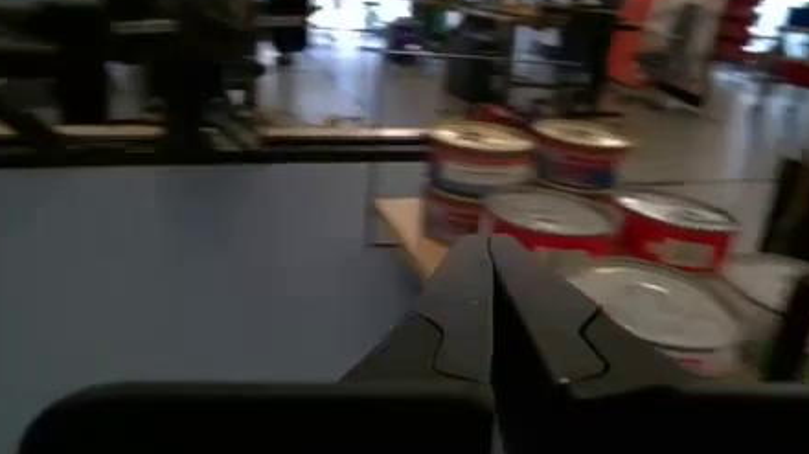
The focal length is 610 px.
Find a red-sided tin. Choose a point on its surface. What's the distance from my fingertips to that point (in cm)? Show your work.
Where the fingertips would meet: at (481, 263), depth ≈ 10.9 cm
Red-sided tin: at (679, 232), depth ≈ 38.5 cm
Forward = object depth - fingertip depth = 38.5 - 10.9 = 27.6 cm
Right of the fingertips ≈ 15.4 cm
Down from the fingertips ≈ 2.7 cm
Total distance = sqrt(forward^2 + right^2 + down^2) = sqrt(27.6^2 + 15.4^2 + 2.7^2) = 31.7 cm
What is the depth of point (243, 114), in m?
0.824
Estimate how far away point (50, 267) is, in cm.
46.5
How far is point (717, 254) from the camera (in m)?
0.387
